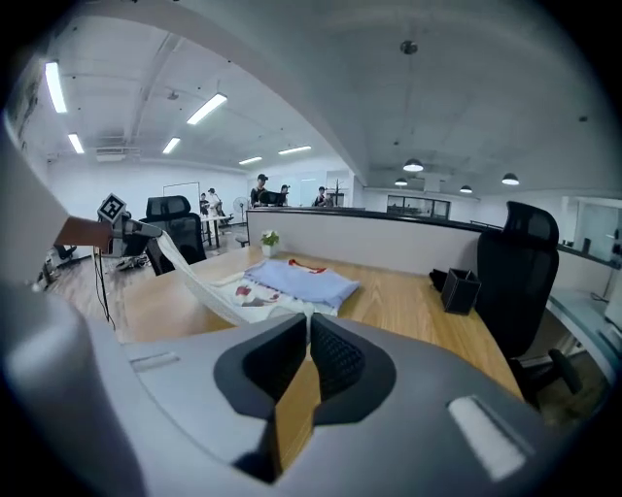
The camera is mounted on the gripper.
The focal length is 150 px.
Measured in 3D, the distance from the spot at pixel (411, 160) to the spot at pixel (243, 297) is 4.37 m.
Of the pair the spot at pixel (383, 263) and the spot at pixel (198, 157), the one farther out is the spot at pixel (198, 157).
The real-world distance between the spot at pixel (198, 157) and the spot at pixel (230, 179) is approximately 1.63 m.
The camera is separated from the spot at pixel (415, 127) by 2.92 m.
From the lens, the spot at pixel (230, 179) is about 5.67 m away.
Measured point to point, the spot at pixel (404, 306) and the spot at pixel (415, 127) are 4.94 m apart.
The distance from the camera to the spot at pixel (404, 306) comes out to 0.40 m.
